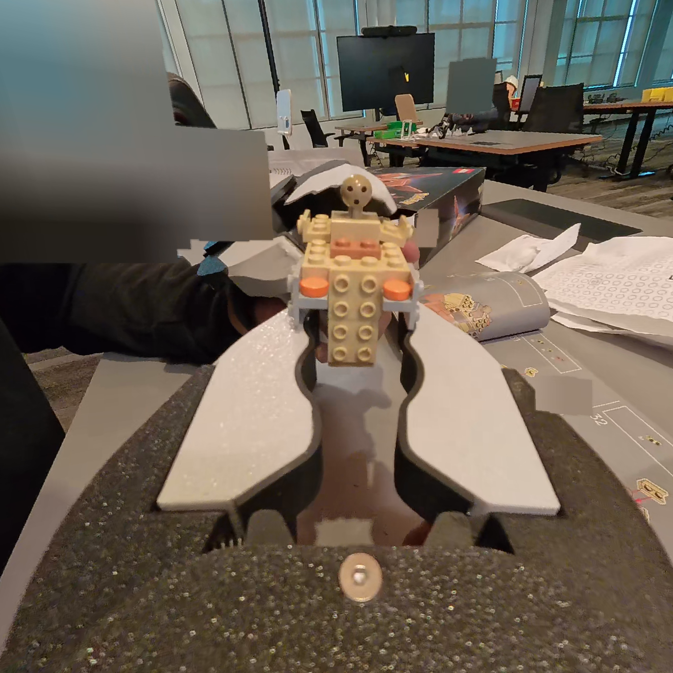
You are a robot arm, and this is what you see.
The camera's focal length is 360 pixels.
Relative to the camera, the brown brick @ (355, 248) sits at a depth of 110mm.
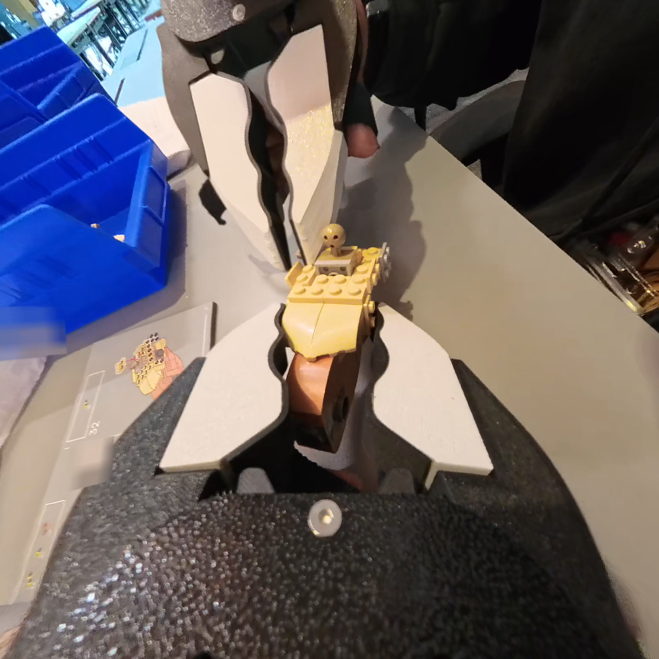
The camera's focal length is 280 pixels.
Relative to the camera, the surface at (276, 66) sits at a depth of 116mm.
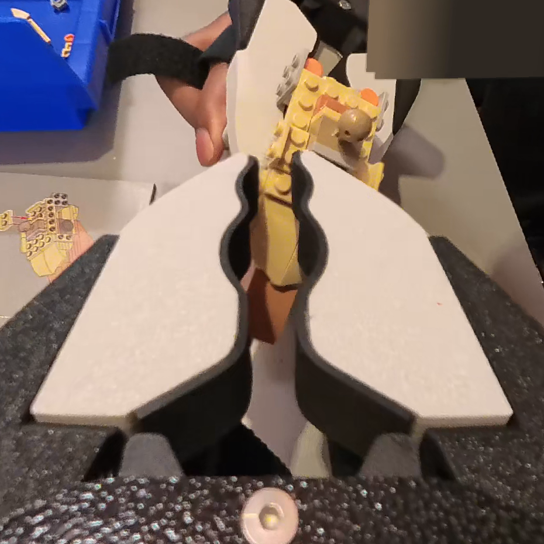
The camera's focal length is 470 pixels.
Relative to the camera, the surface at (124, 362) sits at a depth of 73mm.
